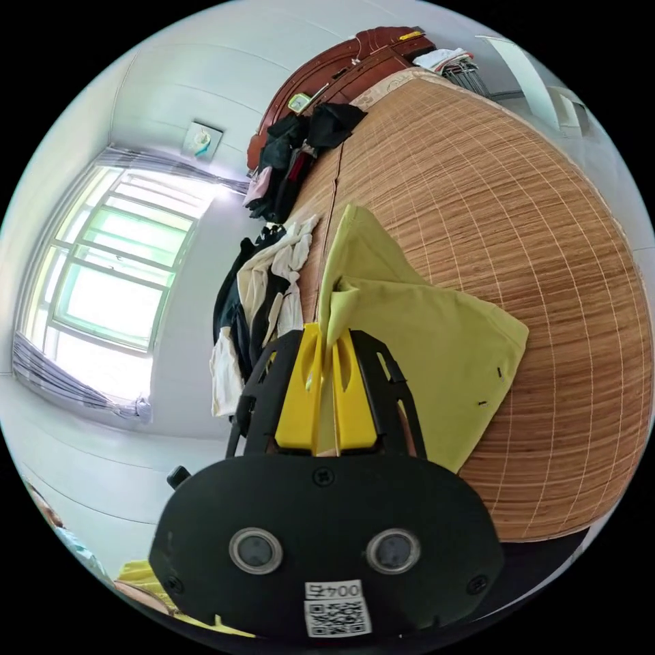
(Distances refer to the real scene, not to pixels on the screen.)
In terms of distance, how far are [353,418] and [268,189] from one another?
140.1cm

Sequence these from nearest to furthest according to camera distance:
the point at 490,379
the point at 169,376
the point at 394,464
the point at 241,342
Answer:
1. the point at 394,464
2. the point at 490,379
3. the point at 241,342
4. the point at 169,376

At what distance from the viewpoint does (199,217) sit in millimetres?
1645

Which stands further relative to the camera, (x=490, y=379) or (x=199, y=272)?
(x=199, y=272)

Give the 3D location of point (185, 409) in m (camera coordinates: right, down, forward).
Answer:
(-1.290, 0.696, 1.338)

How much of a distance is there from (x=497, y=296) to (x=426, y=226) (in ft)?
0.702

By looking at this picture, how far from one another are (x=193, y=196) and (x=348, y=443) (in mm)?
2809

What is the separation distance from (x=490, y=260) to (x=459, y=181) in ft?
0.730

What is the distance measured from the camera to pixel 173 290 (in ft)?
4.674

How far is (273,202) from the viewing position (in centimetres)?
105.4

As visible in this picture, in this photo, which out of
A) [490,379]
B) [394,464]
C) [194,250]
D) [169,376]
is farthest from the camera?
[194,250]

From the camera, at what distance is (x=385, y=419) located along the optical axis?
2.54 inches

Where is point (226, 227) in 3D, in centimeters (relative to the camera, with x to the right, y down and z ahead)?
(-114.0, -115.2, 175.5)

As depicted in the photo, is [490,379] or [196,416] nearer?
[490,379]

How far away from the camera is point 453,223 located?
292 millimetres

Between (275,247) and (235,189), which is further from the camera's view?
(235,189)

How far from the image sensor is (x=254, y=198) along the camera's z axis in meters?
1.011

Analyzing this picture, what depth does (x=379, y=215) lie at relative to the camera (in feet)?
1.486

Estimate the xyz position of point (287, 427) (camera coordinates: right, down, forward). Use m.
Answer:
(-0.015, 0.035, 0.063)

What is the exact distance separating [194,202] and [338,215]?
2.239 m

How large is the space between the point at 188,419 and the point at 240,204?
2386 mm

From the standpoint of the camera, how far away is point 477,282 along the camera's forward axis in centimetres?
24.5

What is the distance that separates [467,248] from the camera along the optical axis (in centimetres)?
26.8
